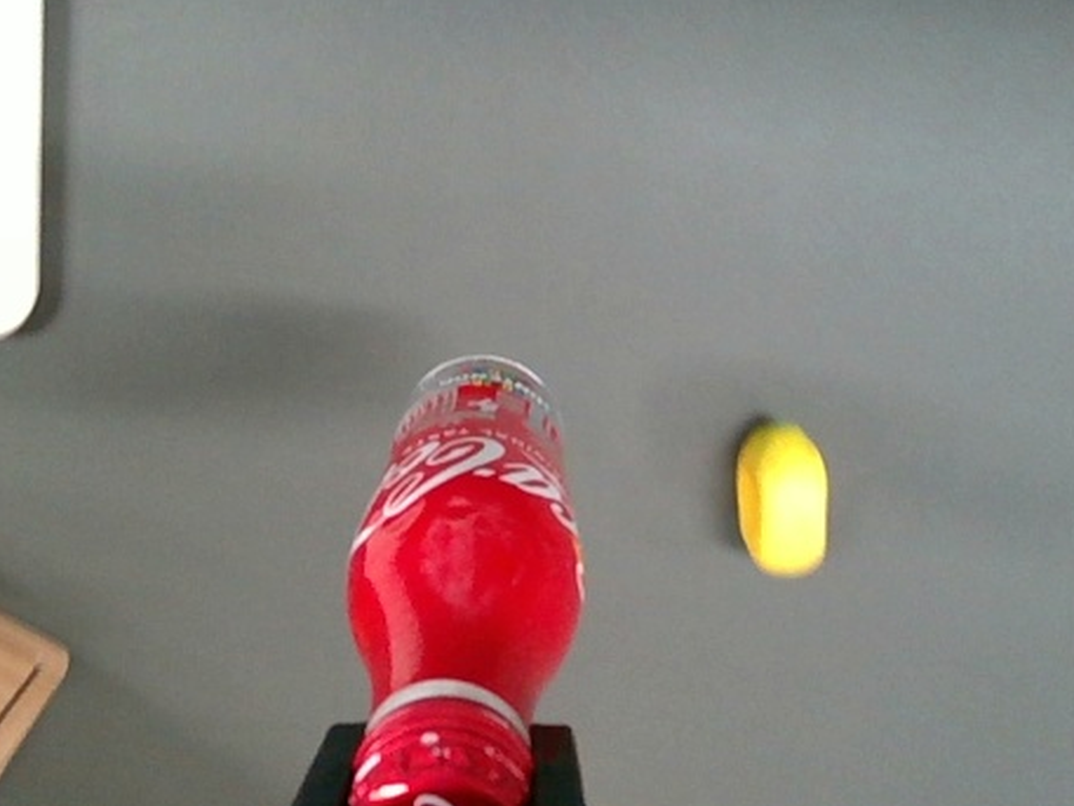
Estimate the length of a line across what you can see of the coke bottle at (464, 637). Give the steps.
Actual span: about 4.2 cm
Edges: (353, 637), (572, 637)
Apparent span = 572 - 353 = 219 px
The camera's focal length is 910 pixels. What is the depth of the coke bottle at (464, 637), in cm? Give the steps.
Depth = focal length * actual span / apparent span = 910 * 4.2 / 219 = 17.5 cm
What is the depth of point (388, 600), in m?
0.168
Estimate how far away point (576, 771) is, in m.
0.132
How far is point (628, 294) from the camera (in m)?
0.470
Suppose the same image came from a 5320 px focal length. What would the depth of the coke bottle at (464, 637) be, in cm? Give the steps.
Depth = focal length * actual span / apparent span = 5320 * 4.2 / 219 = 102.0 cm
